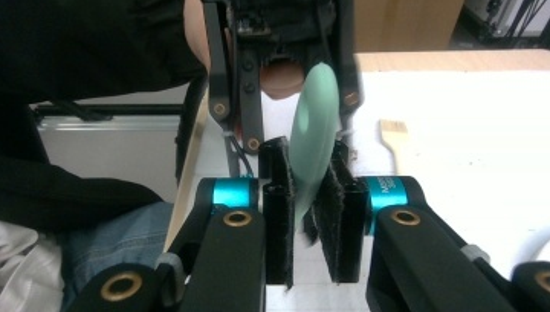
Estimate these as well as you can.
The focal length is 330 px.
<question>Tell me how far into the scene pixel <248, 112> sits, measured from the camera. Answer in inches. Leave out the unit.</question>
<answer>6.3</answer>
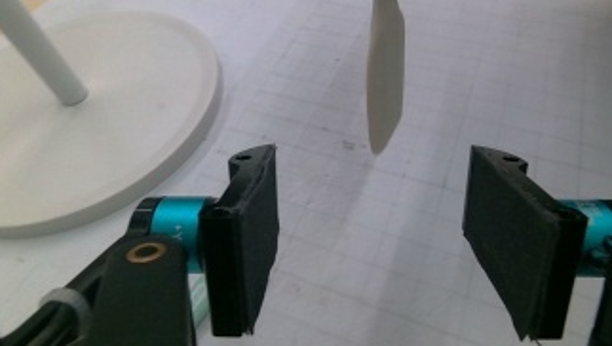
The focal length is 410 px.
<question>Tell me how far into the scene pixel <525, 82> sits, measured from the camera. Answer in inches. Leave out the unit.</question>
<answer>10.8</answer>
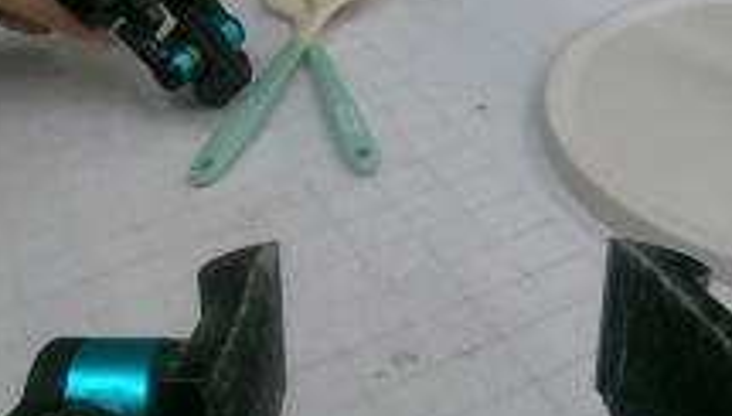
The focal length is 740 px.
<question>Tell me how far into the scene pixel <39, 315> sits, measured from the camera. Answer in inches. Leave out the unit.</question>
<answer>10.4</answer>
